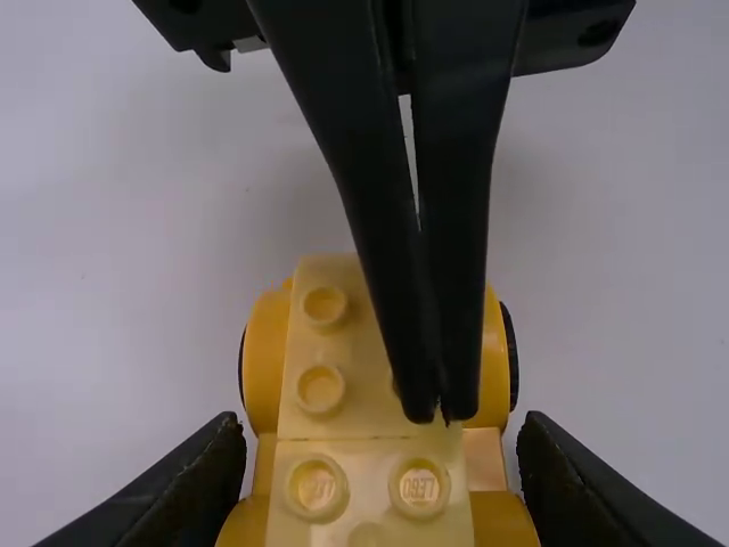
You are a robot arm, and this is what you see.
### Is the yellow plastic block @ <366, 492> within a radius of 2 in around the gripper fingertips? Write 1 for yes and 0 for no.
1

